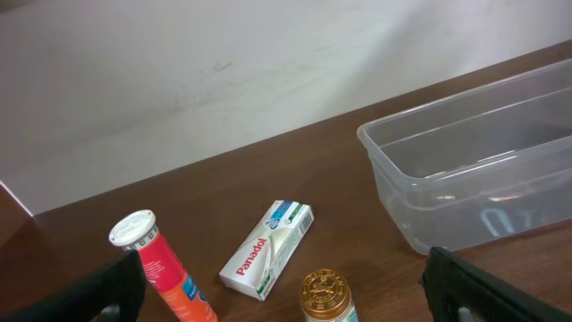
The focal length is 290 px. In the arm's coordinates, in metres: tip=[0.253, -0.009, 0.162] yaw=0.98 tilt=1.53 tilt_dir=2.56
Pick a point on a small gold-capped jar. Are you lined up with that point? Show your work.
Small gold-capped jar: at (326, 302)
Spot straight below the gripper: below the picture
Error right in the picture ≈ -0.003 m
Error up in the picture ≈ 0.065 m
Picture right, in the arm's axes = (cos(yaw), sin(yaw)) = (cos(0.98), sin(0.98)) = (0.557, 0.830)
Picture up, in the arm's axes = (-sin(yaw), cos(yaw)) = (-0.830, 0.557)
Move = error right × picture right + error up × picture up = -0.003 × (0.557, 0.830) + 0.065 × (-0.830, 0.557) = (-0.056, 0.034) m
New position = tip + move = (0.253, -0.009) + (-0.056, 0.034) = (0.197, 0.025) m
Length of the move = √((-0.056)² + 0.034²) = 0.066 m
Lined up (within 0.02 m)? 0.066 ≥ 0.02, so no
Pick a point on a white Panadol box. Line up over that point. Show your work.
White Panadol box: at (251, 271)
Spot straight below the gripper: below the picture
Error right in the picture ≈ -0.077 m
Error up in the picture ≈ 0.133 m
Picture right, in the arm's axes = (cos(yaw), sin(yaw)) = (cos(0.98), sin(0.98)) = (0.557, 0.830)
Picture up, in the arm's axes = (-sin(yaw), cos(yaw)) = (-0.830, 0.557)
Move = error right × picture right + error up × picture up = -0.077 × (0.557, 0.830) + 0.133 × (-0.830, 0.557) = (-0.153, 0.010) m
New position = tip + move = (0.253, -0.009) + (-0.153, 0.010) = (0.100, 0.001) m
Length of the move = √((-0.153)² + 0.010²) = 0.153 m
Lined up before moving (within 0.02 m)? 0.153 ≥ 0.02, so no
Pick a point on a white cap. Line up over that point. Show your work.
White cap: at (136, 224)
Spot straight below the gripper: below the picture
Error right in the picture ≈ -0.119 m
Error up in the picture ≈ 0.089 m
Picture right, in the arm's axes = (cos(yaw), sin(yaw)) = (cos(0.98), sin(0.98)) = (0.557, 0.830)
Picture up, in the arm's axes = (-sin(yaw), cos(yaw)) = (-0.830, 0.557)
Move = error right × picture right + error up × picture up = -0.119 × (0.557, 0.830) + 0.089 × (-0.830, 0.557) = (-0.140, -0.049) m
New position = tip + move = (0.253, -0.009) + (-0.140, -0.049) = (0.113, -0.058) m
Length of the move = √((-0.140)² + (-0.049)²) = 0.148 m
Lined up before moving (within 0.02 m)? 0.148 ≥ 0.02, so no
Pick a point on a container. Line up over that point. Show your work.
Container: at (469, 152)
Spot straight below the gripper: below the picture
Error right in the picture ≈ 0.193 m
Error up in the picture ≈ 0.251 m
Picture right, in the arm's axes = (cos(yaw), sin(yaw)) = (cos(0.98), sin(0.98)) = (0.557, 0.830)
Picture up, in the arm's axes = (-sin(yaw), cos(yaw)) = (-0.830, 0.557)
Move = error right × picture right + error up × picture up = 0.193 × (0.557, 0.830) + 0.251 × (-0.830, 0.557) = (-0.101, 0.300) m
New position = tip + move = (0.253, -0.009) + (-0.101, 0.300) = (0.152, 0.291) m
Length of the move = √((-0.101)² + 0.300²) = 0.317 m
Lined up before moving (within 0.02 m)? 0.317 ≥ 0.02, so no
